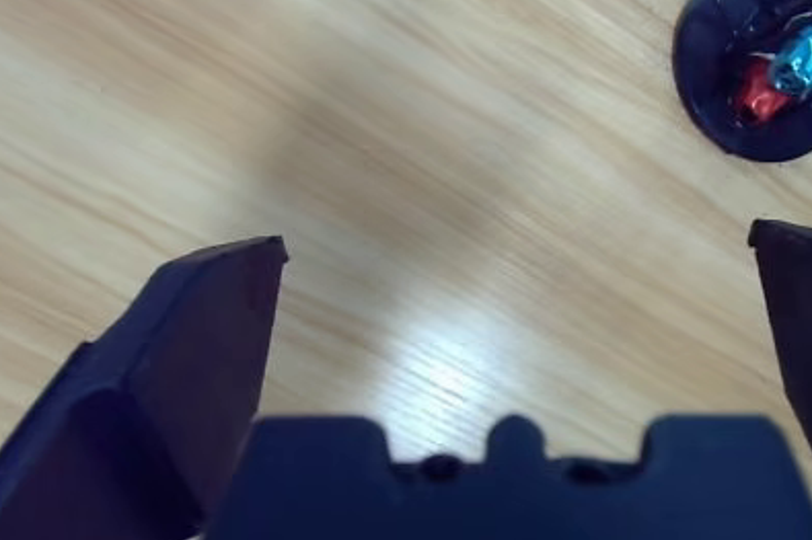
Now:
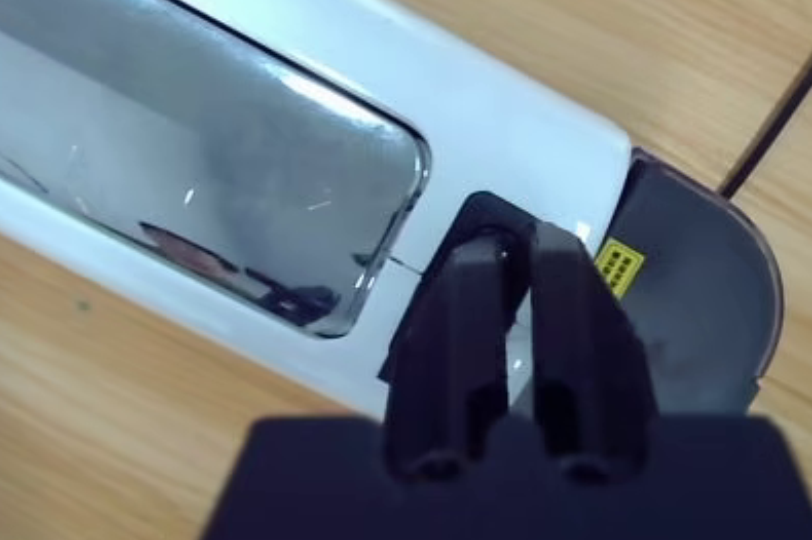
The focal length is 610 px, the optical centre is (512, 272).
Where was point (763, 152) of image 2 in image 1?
out of view
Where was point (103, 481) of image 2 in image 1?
out of view
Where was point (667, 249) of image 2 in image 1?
out of view
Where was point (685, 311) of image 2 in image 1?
out of view
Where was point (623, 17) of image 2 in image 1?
out of view
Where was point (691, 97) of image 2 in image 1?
out of view
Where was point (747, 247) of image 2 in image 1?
out of view
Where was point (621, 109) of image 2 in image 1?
out of view
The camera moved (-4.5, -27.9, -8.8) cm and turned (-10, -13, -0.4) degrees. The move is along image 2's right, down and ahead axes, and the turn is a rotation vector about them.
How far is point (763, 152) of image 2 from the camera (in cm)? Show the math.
In image 1: out of view, so can't triangulate
Estimated depth ≈ 34.0 cm
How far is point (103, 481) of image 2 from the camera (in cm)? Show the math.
In image 1: out of view, so can't triangulate
Estimated depth ≈ 37.0 cm
